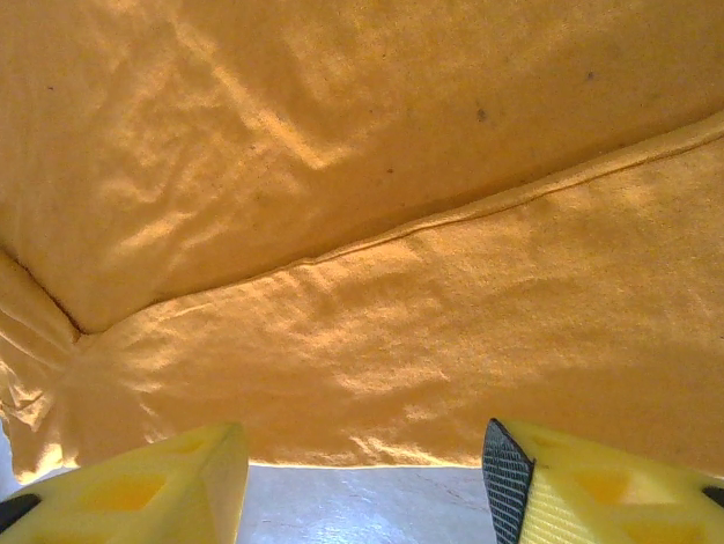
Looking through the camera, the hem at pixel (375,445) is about 231 mm away.
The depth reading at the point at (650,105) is 131 mm.
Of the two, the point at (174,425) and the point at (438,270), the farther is the point at (174,425).
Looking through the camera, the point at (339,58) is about 163 mm away.
